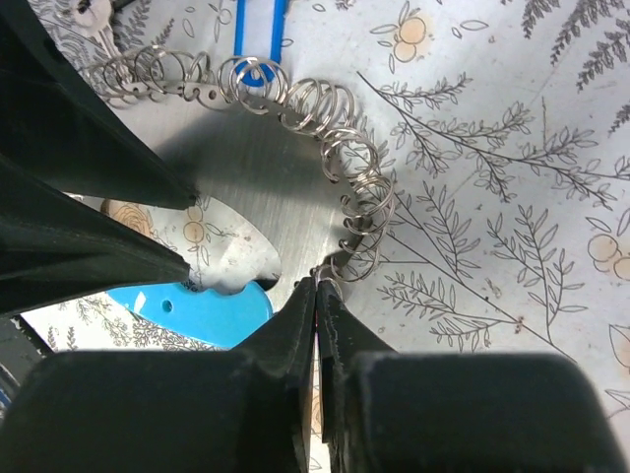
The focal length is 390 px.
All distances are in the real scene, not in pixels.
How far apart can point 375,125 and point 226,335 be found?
4.57 inches

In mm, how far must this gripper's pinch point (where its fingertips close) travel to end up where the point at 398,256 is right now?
37

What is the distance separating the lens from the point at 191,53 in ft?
0.600

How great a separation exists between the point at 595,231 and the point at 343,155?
9.7 cm

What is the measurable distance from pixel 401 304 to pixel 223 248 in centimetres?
9.0

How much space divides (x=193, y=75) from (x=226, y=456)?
18.9 cm

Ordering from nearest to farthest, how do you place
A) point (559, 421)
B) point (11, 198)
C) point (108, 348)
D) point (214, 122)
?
point (559, 421), point (11, 198), point (214, 122), point (108, 348)

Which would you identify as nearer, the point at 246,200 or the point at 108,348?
the point at 246,200

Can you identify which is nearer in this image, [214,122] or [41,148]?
[41,148]

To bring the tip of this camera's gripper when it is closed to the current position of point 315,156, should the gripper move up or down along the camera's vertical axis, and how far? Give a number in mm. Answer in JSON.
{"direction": "up", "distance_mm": 55}

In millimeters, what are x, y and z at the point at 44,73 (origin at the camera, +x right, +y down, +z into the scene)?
(-92, -56, 128)

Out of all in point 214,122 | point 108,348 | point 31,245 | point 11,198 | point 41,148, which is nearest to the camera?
point 11,198

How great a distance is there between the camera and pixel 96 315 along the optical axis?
0.762 ft

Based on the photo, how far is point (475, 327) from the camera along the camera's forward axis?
153 mm

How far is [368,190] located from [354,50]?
0.186 feet

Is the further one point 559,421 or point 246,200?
point 246,200

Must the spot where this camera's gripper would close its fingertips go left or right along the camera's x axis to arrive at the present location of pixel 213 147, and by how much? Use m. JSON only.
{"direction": "left", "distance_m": 0.050}

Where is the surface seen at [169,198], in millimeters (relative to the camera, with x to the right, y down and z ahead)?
(-71, -20, 184)

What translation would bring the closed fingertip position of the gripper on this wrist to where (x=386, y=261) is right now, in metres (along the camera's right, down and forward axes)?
(0.029, -0.010, 0.013)

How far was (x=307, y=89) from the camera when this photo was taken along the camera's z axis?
0.164 m

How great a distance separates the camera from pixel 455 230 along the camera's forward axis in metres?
0.150

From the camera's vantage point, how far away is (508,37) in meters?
0.135

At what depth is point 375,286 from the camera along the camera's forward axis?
166 mm

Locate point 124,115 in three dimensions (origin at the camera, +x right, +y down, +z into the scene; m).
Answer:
(-0.102, -0.066, 0.201)

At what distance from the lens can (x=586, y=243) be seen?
0.135 m

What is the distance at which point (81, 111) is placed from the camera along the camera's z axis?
0.462 feet

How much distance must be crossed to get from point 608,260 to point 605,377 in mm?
43
